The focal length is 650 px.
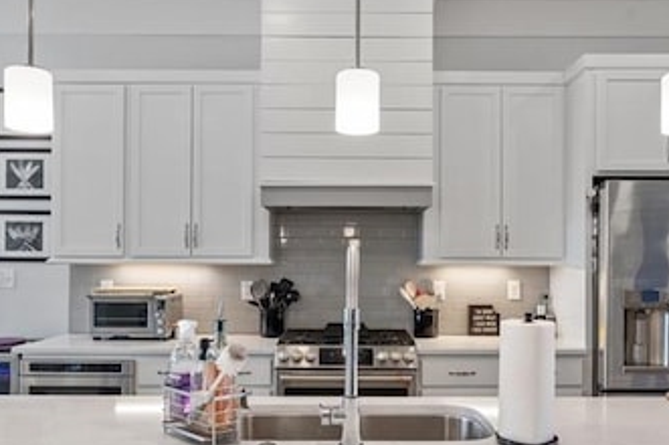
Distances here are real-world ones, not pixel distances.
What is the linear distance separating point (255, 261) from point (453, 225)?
1.11 meters

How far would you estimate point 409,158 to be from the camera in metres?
3.48

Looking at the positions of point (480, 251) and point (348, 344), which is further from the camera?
point (480, 251)

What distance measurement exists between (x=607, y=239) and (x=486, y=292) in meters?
0.93

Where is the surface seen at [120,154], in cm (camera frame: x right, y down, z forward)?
(-116, -36, 361)

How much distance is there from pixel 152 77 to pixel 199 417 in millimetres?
2526

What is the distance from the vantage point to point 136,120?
3.63m

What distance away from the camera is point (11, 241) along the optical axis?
3975mm

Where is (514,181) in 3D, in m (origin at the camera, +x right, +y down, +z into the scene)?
(0.99, -0.22, 3.56)

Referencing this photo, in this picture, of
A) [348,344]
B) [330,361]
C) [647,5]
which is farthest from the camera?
[647,5]

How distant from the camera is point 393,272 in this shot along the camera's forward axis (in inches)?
153

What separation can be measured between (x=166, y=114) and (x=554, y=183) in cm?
216

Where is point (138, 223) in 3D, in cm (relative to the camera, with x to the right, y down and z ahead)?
(-107, 1, 360)

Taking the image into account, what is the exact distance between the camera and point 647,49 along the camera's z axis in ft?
12.8

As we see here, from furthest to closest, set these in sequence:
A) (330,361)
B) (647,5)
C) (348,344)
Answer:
1. (647,5)
2. (330,361)
3. (348,344)

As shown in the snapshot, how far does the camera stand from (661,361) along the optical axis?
3.02m

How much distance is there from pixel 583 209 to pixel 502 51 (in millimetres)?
1232

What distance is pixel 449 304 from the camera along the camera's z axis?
12.7ft

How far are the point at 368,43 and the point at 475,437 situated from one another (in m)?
2.31

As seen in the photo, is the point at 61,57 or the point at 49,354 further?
the point at 61,57

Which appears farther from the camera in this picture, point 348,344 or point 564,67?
point 564,67

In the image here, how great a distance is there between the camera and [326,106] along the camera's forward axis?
11.5ft

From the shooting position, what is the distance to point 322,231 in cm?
393
